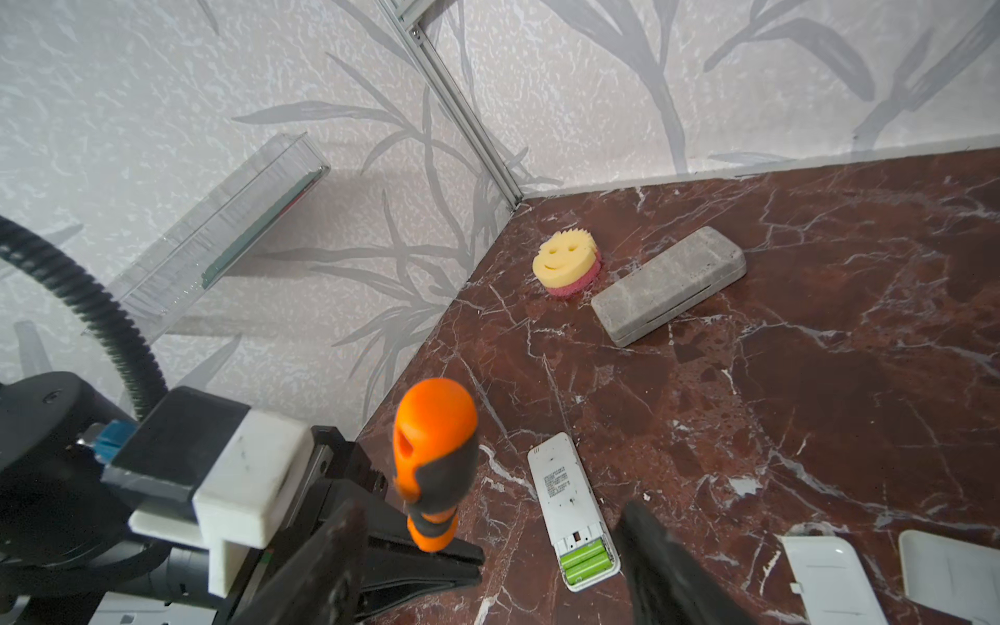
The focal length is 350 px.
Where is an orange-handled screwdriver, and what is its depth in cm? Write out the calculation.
Pixel: (435, 444)
Edges: (395, 465), (476, 465)
Span in the image = 476 − 395 = 81 px
Actual span ≈ 2.1 cm
Distance from the camera = focal length × actual span / span in the image = 350 × 2.1 / 81 = 9.1 cm
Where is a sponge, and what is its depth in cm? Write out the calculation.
Pixel: (567, 261)
Edges: (541, 283), (594, 241)
Span in the image = √((594 − 541)² + (283 − 241)²) = 68 px
Actual span ≈ 9.5 cm
Distance from the camera = focal length × actual span / span in the image = 350 × 9.5 / 68 = 48.9 cm
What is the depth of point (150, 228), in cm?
50.8
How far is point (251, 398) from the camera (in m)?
0.620
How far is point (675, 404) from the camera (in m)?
0.357
